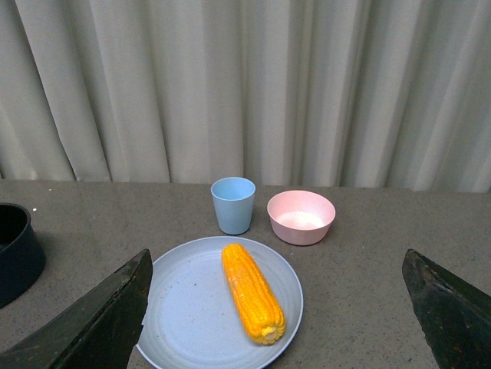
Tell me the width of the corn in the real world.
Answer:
About 4.8 cm.
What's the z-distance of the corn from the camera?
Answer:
About 37.8 cm.
